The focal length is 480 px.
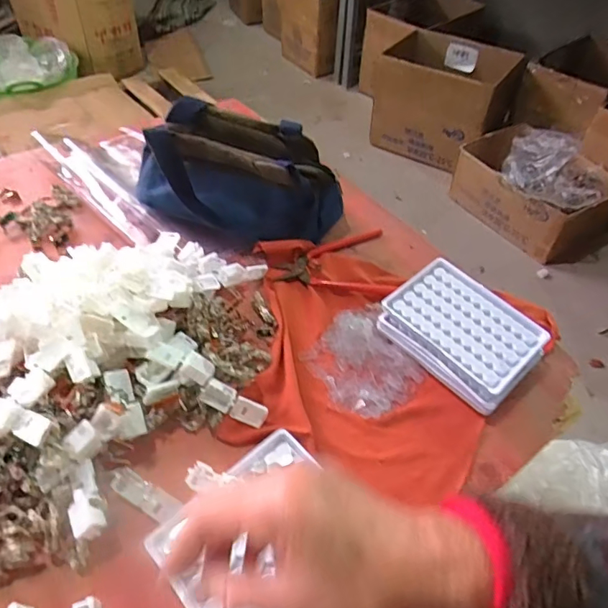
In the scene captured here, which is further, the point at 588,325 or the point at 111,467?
the point at 588,325

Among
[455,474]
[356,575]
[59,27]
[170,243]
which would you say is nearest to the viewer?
[356,575]

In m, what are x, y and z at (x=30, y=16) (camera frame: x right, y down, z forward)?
(-1.155, -1.216, 2.028)

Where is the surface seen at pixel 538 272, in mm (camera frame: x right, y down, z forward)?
(641, -87, 1311)

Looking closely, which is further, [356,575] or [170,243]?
[170,243]

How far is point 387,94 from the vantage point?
1.642 meters

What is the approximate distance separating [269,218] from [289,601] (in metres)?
0.406

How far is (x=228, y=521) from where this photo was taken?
226mm

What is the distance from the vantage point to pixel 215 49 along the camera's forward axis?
2.426m

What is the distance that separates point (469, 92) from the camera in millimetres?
1465

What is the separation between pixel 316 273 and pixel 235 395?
18.7 centimetres

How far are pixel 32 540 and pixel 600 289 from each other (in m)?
1.382

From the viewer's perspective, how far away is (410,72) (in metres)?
1.545

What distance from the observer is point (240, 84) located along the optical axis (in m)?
2.191

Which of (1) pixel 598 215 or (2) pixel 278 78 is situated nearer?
(1) pixel 598 215

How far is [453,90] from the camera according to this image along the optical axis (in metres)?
1.492

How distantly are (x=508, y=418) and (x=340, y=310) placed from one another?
0.611ft

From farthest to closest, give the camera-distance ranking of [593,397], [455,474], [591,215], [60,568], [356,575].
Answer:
[591,215] > [593,397] > [455,474] > [60,568] > [356,575]

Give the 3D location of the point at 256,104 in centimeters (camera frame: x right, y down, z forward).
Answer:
(-20.1, -85.4, 205.5)

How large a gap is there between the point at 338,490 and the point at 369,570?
0.120 feet

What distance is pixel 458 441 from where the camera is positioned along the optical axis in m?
0.407

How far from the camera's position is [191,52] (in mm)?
2371

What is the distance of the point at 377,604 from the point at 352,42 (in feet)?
7.210
